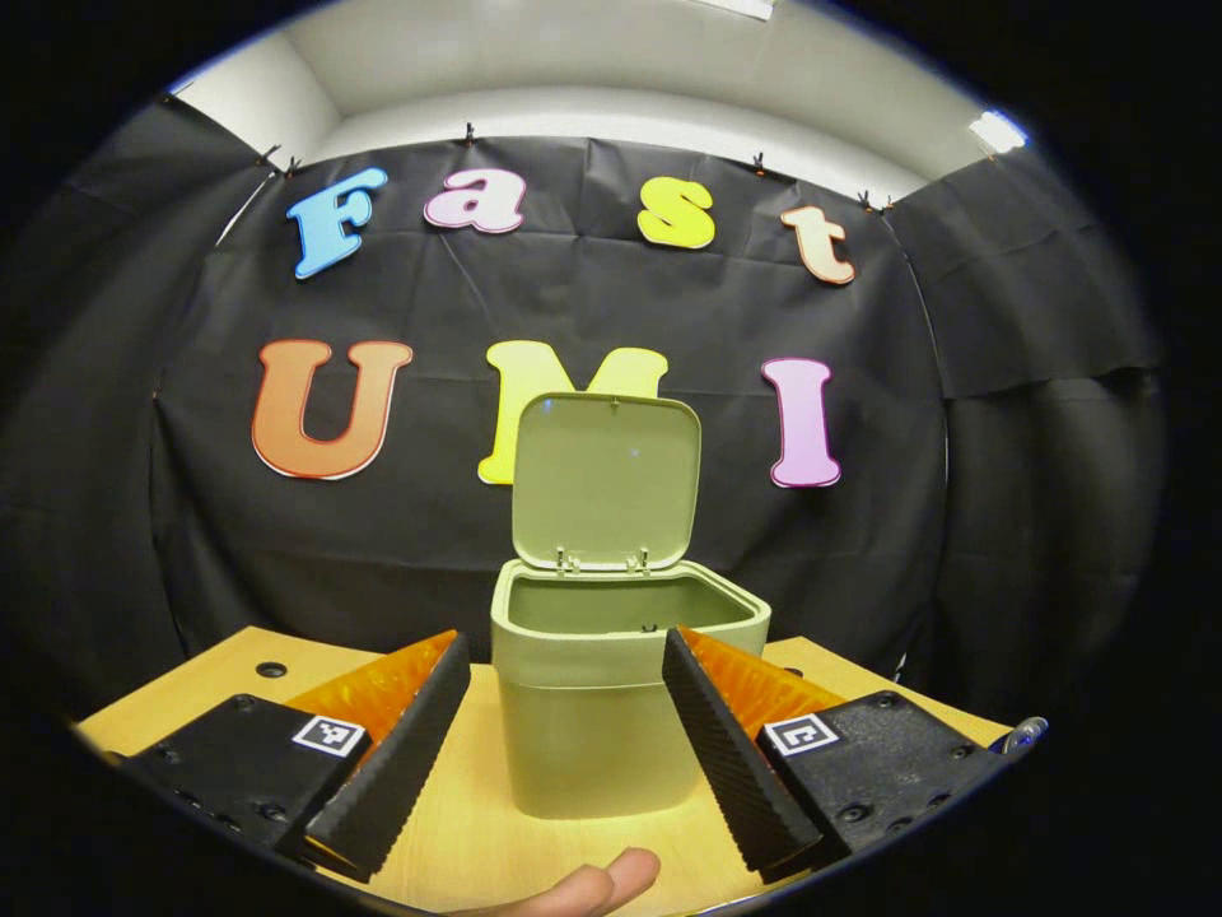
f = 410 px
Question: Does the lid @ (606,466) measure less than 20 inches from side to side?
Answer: yes

